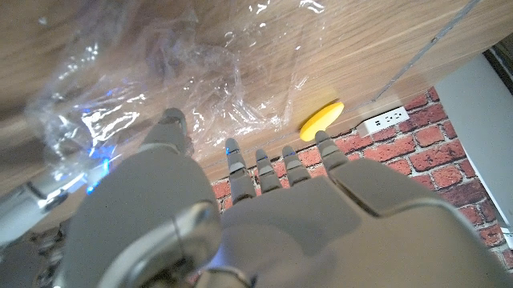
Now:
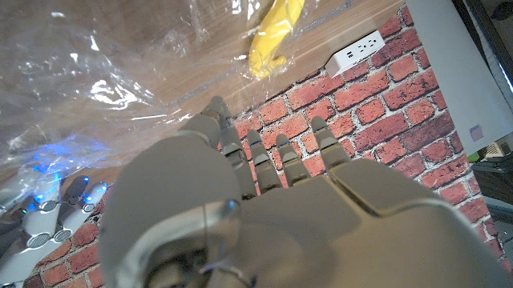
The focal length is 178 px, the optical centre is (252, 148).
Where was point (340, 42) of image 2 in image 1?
[370, 113]
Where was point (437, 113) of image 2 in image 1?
[465, 180]
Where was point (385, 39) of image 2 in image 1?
[411, 111]
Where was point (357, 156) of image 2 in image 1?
hidden
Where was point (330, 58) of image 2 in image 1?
[361, 123]
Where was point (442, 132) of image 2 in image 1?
[471, 199]
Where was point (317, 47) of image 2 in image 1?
[350, 119]
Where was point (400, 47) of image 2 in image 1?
[426, 118]
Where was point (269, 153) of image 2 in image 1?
hidden
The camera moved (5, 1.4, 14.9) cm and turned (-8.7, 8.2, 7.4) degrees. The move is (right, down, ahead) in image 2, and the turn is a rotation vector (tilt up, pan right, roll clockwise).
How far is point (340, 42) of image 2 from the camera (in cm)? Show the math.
In image 1: (370, 113)
Lens distortion: small, but non-square pixels can throw off triangulation
Depth by eye ≈ 44.7 cm
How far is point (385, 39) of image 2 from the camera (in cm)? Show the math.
In image 1: (411, 111)
Lens distortion: small, but non-square pixels can throw off triangulation
Depth by eye ≈ 58.2 cm
